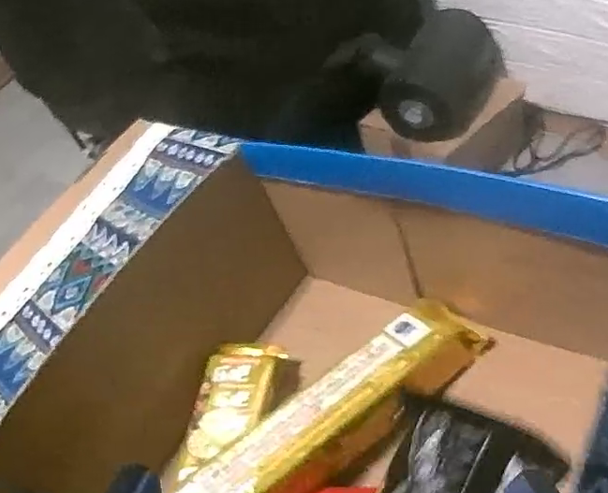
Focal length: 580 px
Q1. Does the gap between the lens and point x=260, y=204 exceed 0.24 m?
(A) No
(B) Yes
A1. B

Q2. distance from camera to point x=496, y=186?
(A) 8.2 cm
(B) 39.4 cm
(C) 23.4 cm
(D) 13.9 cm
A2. C

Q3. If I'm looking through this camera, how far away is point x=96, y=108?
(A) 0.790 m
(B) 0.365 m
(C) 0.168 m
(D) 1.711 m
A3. A

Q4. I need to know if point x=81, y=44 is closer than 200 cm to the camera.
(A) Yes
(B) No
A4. A

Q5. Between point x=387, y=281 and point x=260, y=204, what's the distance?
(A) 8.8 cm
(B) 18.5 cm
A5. A

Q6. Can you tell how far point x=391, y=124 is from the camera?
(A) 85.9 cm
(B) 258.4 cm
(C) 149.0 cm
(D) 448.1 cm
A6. A

